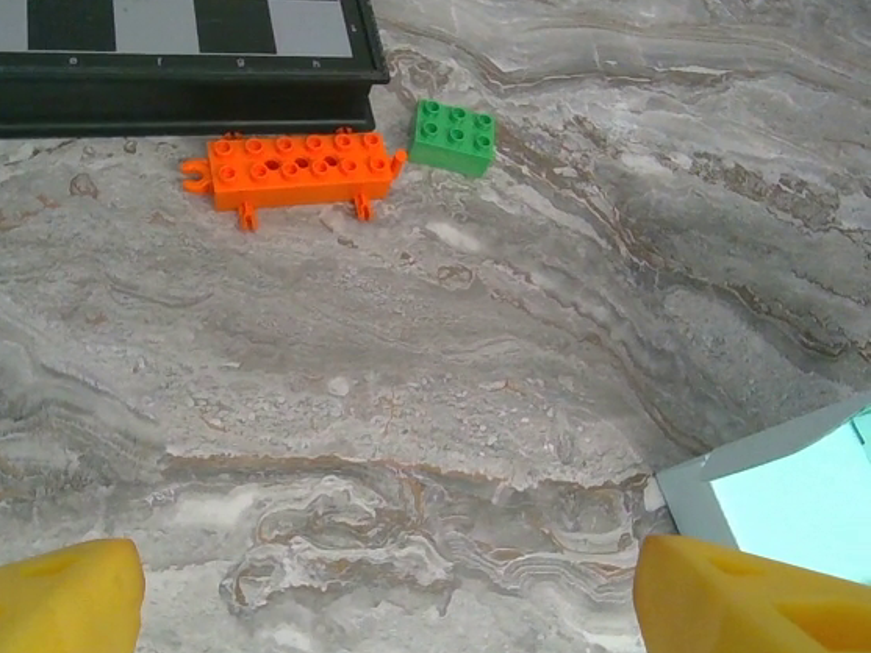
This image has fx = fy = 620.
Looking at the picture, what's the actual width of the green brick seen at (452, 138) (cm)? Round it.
5 centimetres wide.

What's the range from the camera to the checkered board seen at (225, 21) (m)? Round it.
The checkered board seen at (225, 21) sits about 0.32 metres away.

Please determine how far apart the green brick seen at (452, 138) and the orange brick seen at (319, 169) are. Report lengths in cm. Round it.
Looks like 8 centimetres.

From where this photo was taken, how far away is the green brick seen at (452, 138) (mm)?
I'd estimate 353 millimetres.

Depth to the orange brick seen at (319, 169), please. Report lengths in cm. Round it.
Maybe 33 centimetres.

